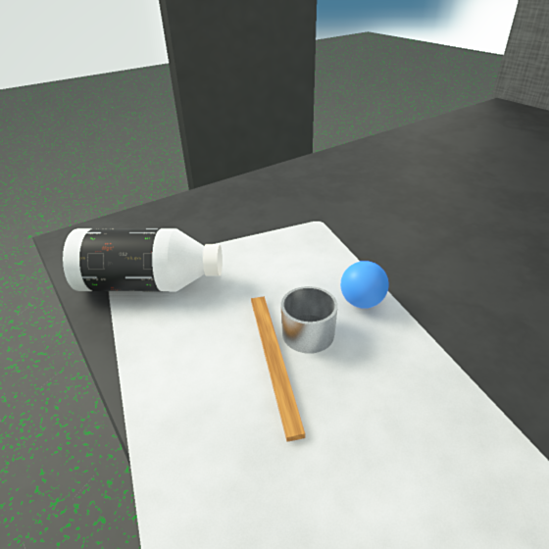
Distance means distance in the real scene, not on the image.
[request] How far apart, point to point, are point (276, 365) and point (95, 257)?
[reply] ~7.5 in.
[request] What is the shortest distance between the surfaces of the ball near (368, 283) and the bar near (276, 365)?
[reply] ~2.7 in.
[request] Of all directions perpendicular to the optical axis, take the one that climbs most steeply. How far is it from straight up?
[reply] ~38°.
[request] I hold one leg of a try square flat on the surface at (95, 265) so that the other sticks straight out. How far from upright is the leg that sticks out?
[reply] ~63°.
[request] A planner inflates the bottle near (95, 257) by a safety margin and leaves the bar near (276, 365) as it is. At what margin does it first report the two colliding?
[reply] ~1.5 in.
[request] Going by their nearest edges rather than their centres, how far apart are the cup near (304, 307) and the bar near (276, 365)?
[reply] ~0.2 in.
